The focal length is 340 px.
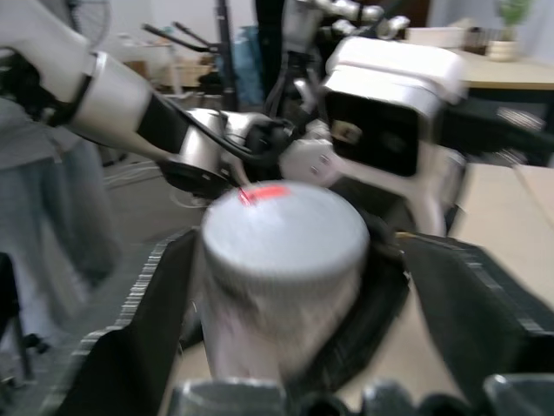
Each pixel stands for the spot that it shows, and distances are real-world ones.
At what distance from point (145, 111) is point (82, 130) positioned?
0.159 feet

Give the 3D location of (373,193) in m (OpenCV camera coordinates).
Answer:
(0.042, -0.006, 0.150)

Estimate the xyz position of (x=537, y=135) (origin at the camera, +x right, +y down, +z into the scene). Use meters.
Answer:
(0.079, -0.022, 0.104)

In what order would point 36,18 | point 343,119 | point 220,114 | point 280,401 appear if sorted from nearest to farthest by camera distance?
point 280,401 → point 343,119 → point 36,18 → point 220,114

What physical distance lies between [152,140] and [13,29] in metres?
0.106

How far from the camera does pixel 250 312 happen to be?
0.088 m

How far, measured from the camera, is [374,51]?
0.410 ft

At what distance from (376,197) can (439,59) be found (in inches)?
2.29

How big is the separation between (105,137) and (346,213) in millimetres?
223

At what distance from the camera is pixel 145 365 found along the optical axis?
6.5 centimetres

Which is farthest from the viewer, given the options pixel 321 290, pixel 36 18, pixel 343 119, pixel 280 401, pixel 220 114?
pixel 220 114

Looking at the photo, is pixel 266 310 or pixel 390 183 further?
pixel 390 183

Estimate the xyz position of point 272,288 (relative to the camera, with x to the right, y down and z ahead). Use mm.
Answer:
(-1, 19, 82)

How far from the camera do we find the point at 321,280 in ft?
0.275

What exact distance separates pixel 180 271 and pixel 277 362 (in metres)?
0.039

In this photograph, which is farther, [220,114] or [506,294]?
[220,114]

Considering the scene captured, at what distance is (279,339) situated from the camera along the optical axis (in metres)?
0.092

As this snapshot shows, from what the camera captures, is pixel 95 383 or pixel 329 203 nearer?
pixel 95 383

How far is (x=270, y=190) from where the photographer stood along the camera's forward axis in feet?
0.401

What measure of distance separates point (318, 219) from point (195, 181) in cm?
19.7

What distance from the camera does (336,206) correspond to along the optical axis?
0.376 feet

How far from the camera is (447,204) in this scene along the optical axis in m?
0.170

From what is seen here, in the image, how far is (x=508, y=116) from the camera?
0.355 ft
